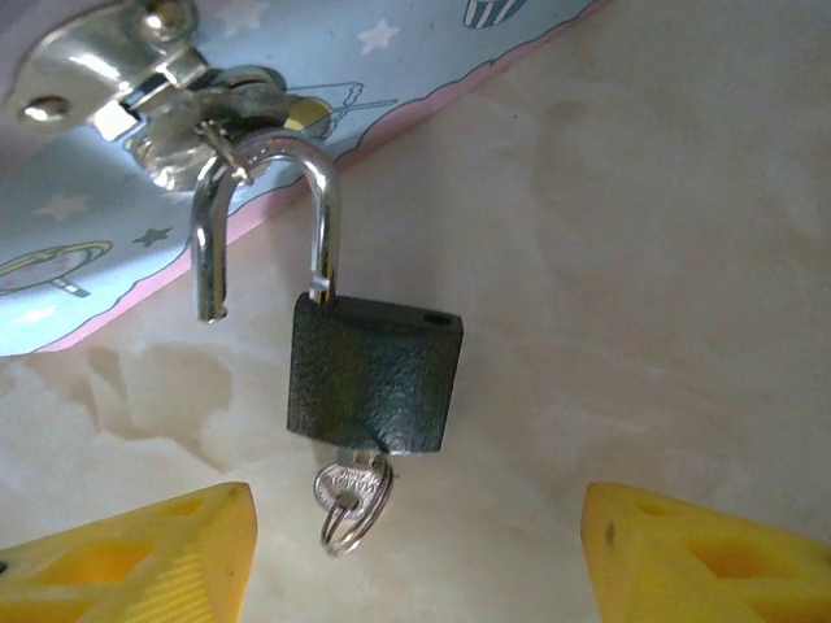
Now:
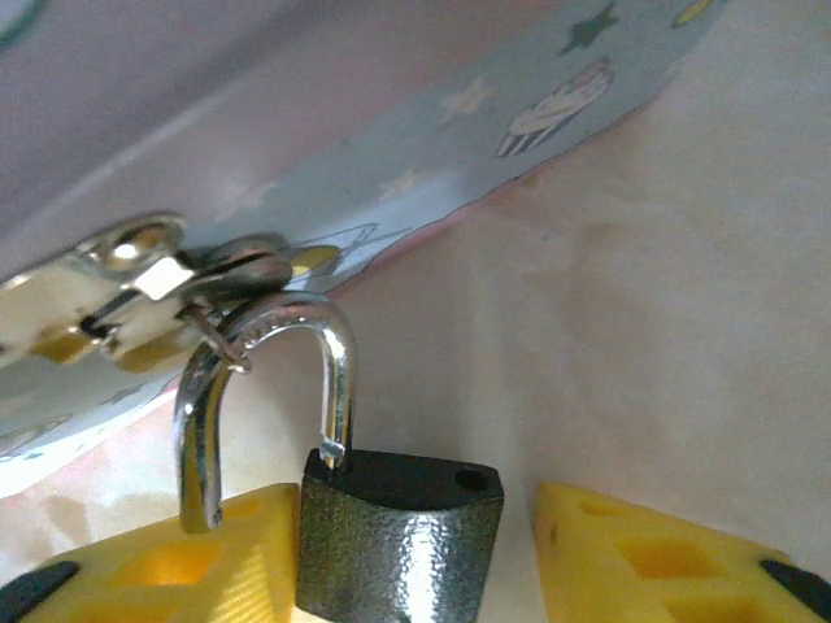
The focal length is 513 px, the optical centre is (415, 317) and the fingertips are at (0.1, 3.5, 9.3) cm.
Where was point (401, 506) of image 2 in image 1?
[375, 331]
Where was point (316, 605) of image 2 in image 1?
[304, 427]
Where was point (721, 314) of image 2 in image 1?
[673, 181]
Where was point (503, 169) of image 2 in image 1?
[474, 46]
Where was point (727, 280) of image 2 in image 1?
[679, 151]
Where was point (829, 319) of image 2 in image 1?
[770, 187]
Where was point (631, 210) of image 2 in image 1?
[593, 90]
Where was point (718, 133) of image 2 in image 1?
[673, 17]
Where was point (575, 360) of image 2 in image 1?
[541, 224]
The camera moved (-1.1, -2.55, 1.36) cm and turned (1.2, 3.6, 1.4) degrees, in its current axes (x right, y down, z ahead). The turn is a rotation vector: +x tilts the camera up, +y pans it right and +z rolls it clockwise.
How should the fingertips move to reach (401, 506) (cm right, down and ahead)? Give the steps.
Match in image 1: (375, 331)
Lens distortion: small
With the camera's turn undone = (375, 331) rotated by (-1.2, -3.6, -1.4) degrees = (343, 343)
Disparity in y = 343 − 506 = -163 px
Pixels from centre = 343 − 317 = 26 px
Depth = (focal length × move down − pixels from centre × move ahead) ÷ disparity = (513 × (-2.55) − 26 × 1.36) ÷ (-163) = (-1308.15 − 35.36) ÷ (-163) = -1343.51 ÷ (-163) = 8.2 cm
Right of the camera = (x − centre x) × depth ÷ focal length = (401 − 415) × 8.2 ÷ 513 = -0.2 cm
Down from the camera = (y − centre y) × depth ÷ focal length = (506 − 317) × 8.2 ÷ 513 = 3.0 cm
From the fingertips = (right, down, depth) − fingertips = (-0.2, 3.0, 8.2) − (0.1, 3.5, 9.3) = (-0.3, -0.5, -1.1) cm
Between the fingers? yes
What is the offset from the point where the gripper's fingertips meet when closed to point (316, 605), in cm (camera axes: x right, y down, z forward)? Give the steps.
Match in image 1: (304, 427)
Lens distortion: small
With the camera's turn undone = (304, 427) rotated by (-1.2, -3.6, -1.4) degrees = (272, 443)
Disparity in y = 443 − 605 = -162 px
Pixels from centre = 443 − 317 = 126 px
Depth = (focal length × move down − pixels from centre × move ahead) ÷ disparity = (513 × (-2.55) − 126 × 1.36) ÷ (-162) = (-1308.15 − 171.36) ÷ (-162) = -1479.51 ÷ (-162) = 9.1 cm
Right of the camera = (x − centre x) × depth ÷ focal length = (316 − 415) × 9.1 ÷ 513 = -1.8 cm
Down from the camera = (y − centre y) × depth ÷ focal length = (605 − 317) × 9.1 ÷ 513 = 5.1 cm
From the fingertips = (right, down, depth) − fingertips = (-1.8, 5.1, 9.1) − (0.1, 3.5, 9.3) = (-1.9, 1.6, -0.2) cm
Between the fingers? maybe
